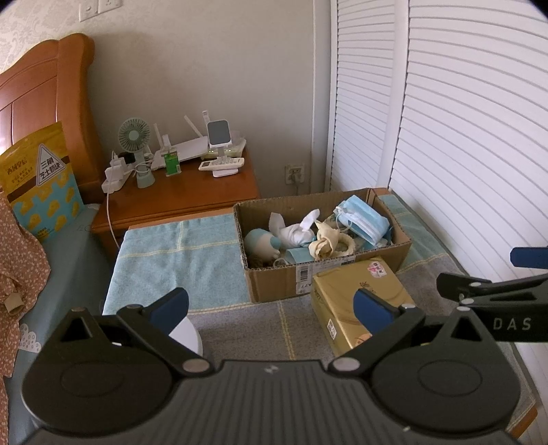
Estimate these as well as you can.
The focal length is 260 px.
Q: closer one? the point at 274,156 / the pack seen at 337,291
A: The pack seen at 337,291
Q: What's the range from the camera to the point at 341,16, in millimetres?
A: 592 mm
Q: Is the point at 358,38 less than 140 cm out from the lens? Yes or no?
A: Yes
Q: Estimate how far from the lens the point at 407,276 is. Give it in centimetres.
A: 33.8 cm
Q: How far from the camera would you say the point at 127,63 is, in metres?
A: 0.645 m
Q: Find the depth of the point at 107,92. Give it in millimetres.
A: 685 mm
